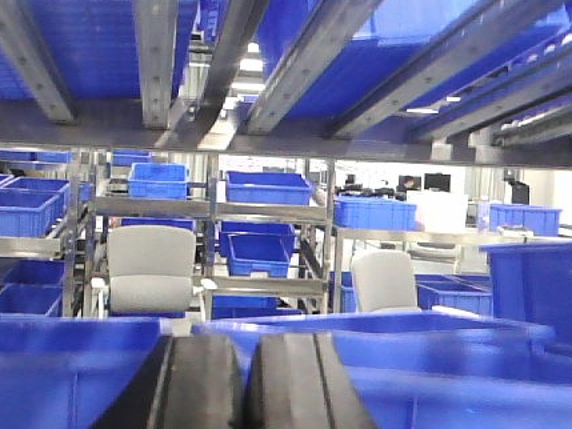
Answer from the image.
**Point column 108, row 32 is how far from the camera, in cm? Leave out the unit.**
72.3

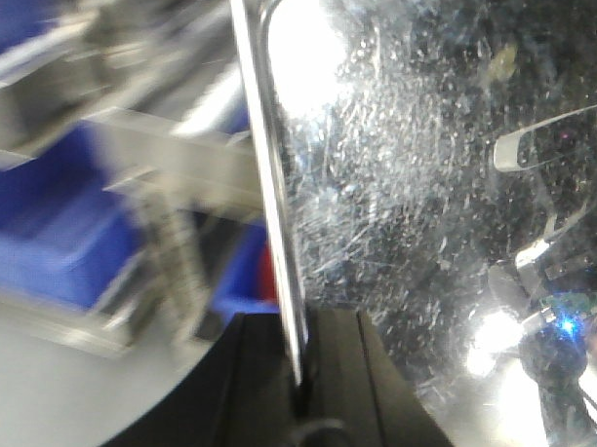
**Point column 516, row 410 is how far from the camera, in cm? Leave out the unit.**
20.6

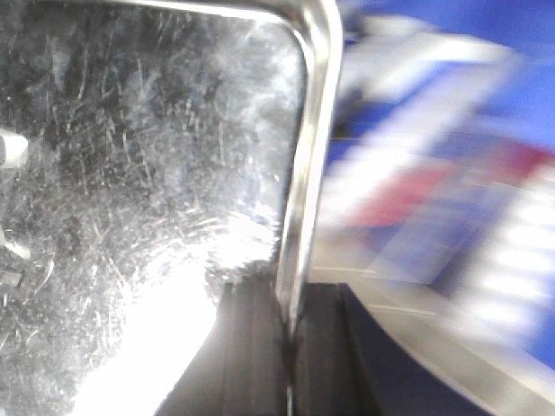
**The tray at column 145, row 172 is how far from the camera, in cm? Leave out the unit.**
13.4

